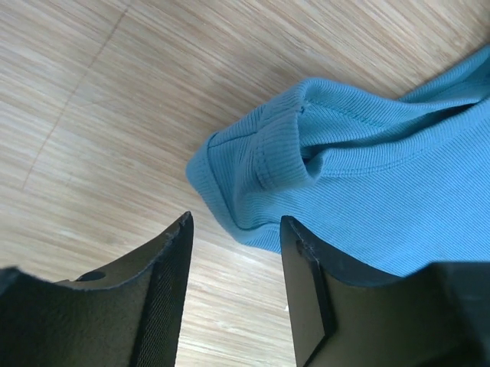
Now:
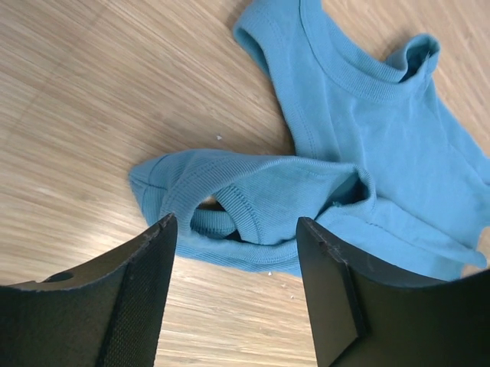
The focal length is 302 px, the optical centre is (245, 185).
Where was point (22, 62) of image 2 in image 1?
[33, 92]
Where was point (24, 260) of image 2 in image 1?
hidden
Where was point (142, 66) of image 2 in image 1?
[173, 86]
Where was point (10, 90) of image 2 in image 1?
[23, 126]
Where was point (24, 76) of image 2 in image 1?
[36, 108]
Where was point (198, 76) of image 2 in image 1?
[247, 93]
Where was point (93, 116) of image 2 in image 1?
[116, 150]
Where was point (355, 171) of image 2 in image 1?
moved
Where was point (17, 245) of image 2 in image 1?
hidden
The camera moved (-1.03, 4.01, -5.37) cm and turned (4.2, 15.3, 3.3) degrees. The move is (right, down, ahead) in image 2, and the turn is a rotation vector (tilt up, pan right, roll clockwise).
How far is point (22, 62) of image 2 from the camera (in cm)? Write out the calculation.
In image 1: (33, 92)
Lens distortion: small
With the camera's turn undone = (33, 92) rotated by (-4.2, -15.3, -3.3) degrees = (-119, 112)
Parallax in x = -119 - 22 = -141 px
Pixels from centre = -119 - 245 = -364 px
Depth = (focal length * move right - pixels from centre * move ahead) / parallax = (302 * (-1.03) - (-364) * (-5.37)) / (-141) = (-311.06 - 1954.68) / (-141) = -2265.74 / (-141) = 16.1 cm
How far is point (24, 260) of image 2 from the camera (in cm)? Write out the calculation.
In image 1: hidden, so can't triangulate
Depth: about 18.5 cm
